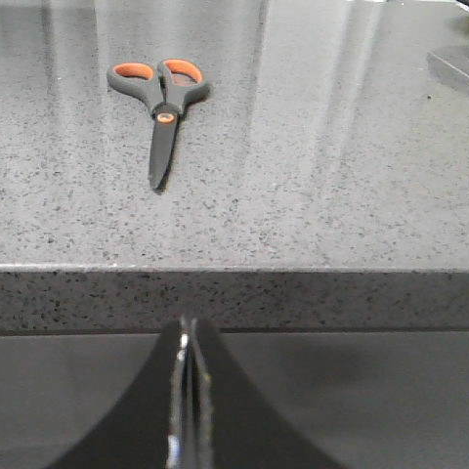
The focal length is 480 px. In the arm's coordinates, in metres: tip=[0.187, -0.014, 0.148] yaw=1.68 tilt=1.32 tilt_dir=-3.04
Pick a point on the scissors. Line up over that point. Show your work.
Scissors: pixel (157, 98)
Spot straight below the gripper: (188, 456)
Offset right in the image ≈ -0.017 m
Offset up in the image ≈ 0.257 m
Image right, in the arm's axes = (cos(yaw), sin(yaw)) = (cos(1.68), sin(1.68)) = (-0.109, 0.994)
Image up, in the arm's axes = (-sin(yaw), cos(yaw)) = (-0.994, -0.109)
Move = offset right × image right + offset up × image up = -0.017 × (-0.109, 0.994) + 0.257 × (-0.994, -0.109) = (-0.254, -0.045) m
Goal = tip + move = (0.187, -0.014) + (-0.254, -0.045) = (-0.067, -0.059) m
Length of the move = √((-0.254)² + (-0.045)²) = 0.258 m
Lined up to begin with (within 0.02 m)? 0.258 ≥ 0.02, so no
